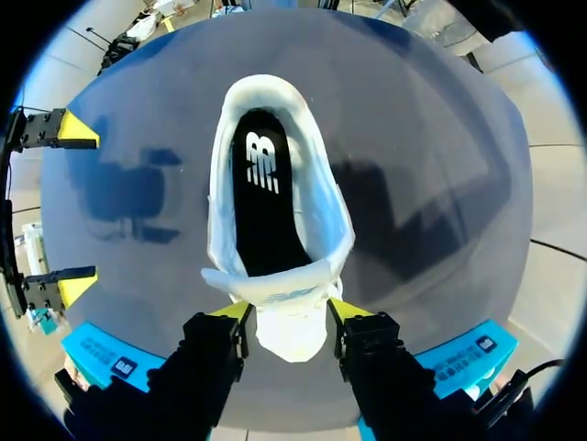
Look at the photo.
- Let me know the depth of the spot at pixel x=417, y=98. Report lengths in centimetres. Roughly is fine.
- Estimated at 20cm.
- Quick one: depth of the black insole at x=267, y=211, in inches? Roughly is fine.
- Around 7in.
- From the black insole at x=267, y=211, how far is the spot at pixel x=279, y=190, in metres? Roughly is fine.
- Roughly 0.02m.
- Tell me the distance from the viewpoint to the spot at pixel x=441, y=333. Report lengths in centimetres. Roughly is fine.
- The depth is 26cm.
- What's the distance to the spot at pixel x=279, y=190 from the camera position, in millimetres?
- That's 180mm.
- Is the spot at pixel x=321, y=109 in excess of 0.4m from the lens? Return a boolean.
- False
